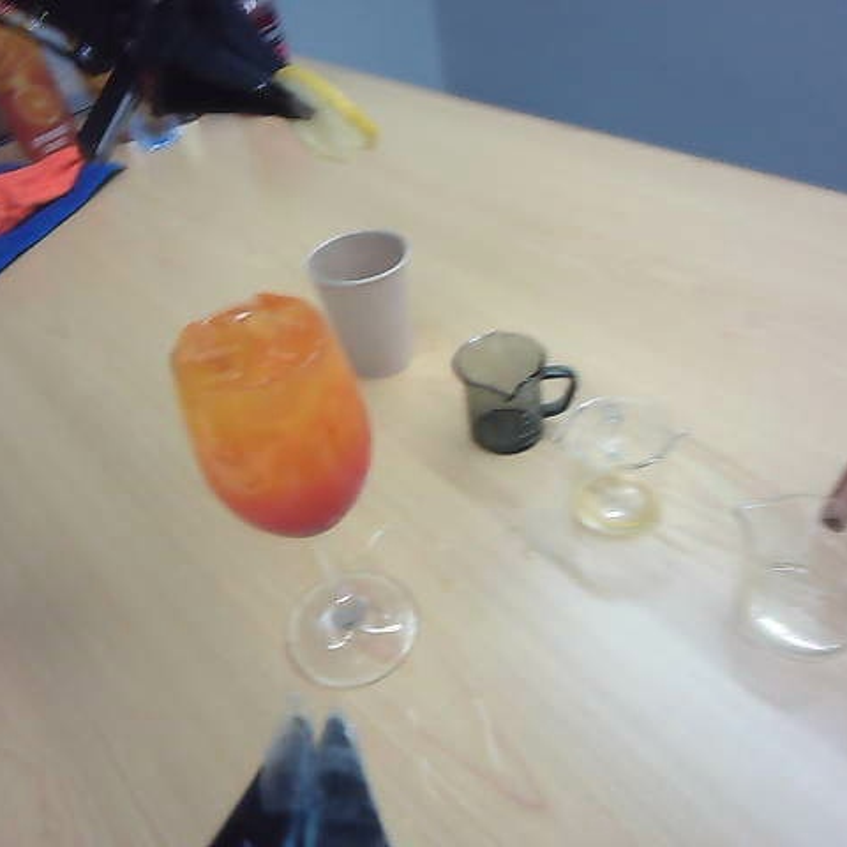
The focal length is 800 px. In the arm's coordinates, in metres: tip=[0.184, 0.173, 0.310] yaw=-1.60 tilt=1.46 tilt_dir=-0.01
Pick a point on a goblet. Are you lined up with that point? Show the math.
Goblet: at (277, 424)
Going straight down, the gripper lands: below the picture
Gap right in the picture ≈ -0.054 m
Gap up in the picture ≈ 0.187 m
Picture right, in the arm's axes = (cos(yaw), sin(yaw)) = (cos(-1.60), sin(-1.60)) = (-0.029, -1.000)
Picture up, in the arm's axes = (-sin(yaw), cos(yaw)) = (1.000, -0.029)
Move = gap right × picture right + gap up × picture up = -0.054 × (-0.029, -1.000) + 0.187 × (1.000, -0.029) = (0.189, 0.049) m
Target = tip + move = (0.184, 0.173) + (0.189, 0.049) = (0.373, 0.222) m
Distance to move = √(0.189² + 0.049²) = 0.195 m
Lined up (within 0.02 m)? 0.195 ≥ 0.02, so no
